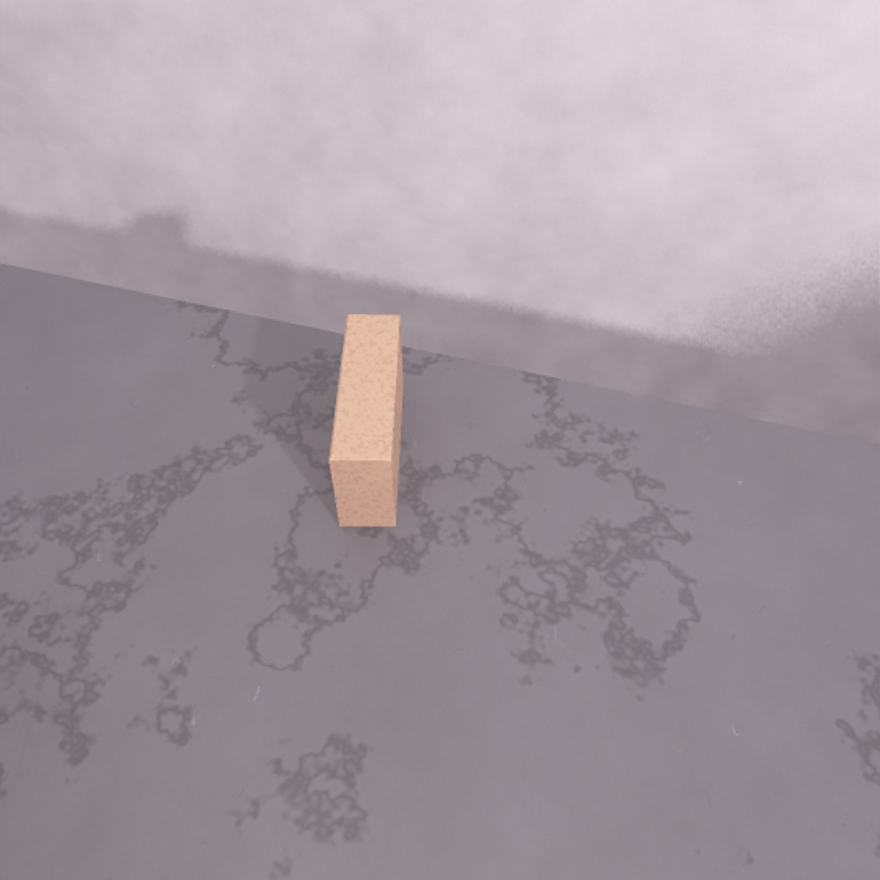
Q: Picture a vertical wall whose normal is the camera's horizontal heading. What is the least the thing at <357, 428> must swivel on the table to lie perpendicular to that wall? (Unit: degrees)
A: 0°
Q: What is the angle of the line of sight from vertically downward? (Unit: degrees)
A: 40°
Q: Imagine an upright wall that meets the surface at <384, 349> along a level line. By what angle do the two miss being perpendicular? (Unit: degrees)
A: 0°
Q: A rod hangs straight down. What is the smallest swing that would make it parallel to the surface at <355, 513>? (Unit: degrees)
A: 0°
